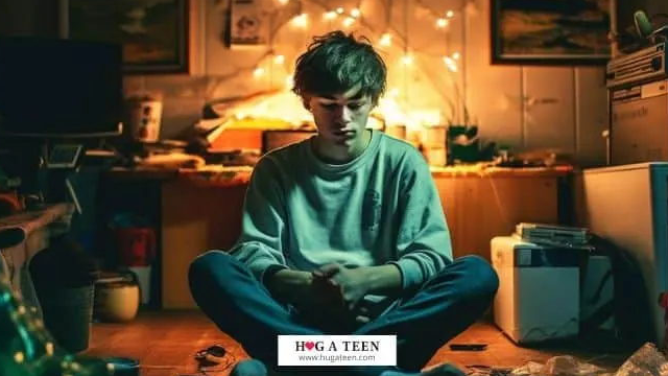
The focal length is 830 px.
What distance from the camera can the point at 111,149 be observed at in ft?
11.9

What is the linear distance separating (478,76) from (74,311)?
2085mm

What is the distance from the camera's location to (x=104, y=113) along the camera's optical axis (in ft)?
11.1

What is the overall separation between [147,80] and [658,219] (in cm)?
228

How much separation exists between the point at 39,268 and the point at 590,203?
2.09 metres

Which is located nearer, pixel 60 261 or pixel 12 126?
pixel 60 261

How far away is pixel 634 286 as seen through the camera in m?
2.88

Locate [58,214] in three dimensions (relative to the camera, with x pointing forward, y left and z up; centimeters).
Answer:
(284, 94, -9)

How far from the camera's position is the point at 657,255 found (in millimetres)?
2682

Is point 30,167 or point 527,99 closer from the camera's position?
point 30,167

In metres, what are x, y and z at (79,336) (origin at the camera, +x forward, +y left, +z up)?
(2.65, 0.81, -0.48)

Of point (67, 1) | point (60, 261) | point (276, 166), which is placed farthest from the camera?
point (67, 1)

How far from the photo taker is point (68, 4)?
12.3ft

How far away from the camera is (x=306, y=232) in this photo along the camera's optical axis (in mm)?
1940

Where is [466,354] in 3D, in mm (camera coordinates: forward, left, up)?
(2699, -431, -544)

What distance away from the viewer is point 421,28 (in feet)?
12.4

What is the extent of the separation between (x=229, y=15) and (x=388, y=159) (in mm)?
2014

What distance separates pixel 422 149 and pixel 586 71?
2.82 ft

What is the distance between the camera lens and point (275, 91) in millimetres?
3754

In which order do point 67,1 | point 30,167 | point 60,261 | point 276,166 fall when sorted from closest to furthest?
point 276,166 → point 60,261 → point 30,167 → point 67,1

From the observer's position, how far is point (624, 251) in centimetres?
294

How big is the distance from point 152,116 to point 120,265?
0.67 metres
